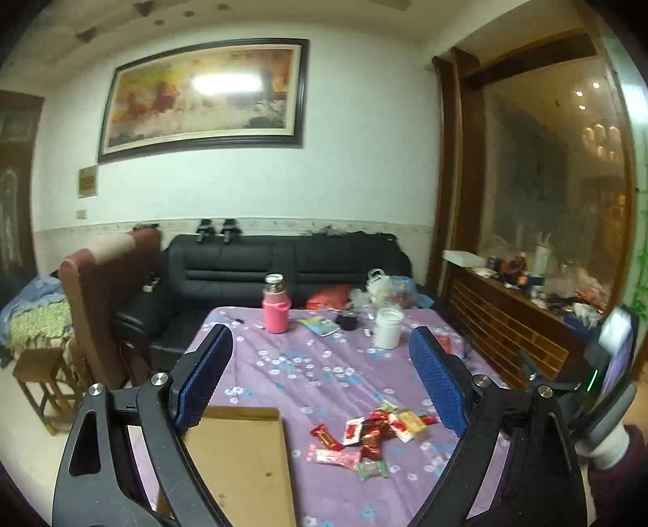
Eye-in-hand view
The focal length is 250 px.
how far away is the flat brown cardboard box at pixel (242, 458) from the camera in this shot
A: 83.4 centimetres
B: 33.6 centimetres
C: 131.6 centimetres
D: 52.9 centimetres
B
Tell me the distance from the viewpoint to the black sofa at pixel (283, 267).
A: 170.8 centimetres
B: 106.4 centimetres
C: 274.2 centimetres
A
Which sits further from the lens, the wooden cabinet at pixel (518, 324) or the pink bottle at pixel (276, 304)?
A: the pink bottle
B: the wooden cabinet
B
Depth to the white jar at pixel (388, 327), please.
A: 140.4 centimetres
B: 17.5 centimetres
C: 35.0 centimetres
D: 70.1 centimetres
D
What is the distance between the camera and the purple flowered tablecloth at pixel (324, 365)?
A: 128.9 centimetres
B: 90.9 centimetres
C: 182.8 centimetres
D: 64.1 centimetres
D
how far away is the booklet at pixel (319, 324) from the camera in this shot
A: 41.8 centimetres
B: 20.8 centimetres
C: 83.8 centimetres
C
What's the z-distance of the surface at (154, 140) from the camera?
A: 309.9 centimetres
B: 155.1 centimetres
B
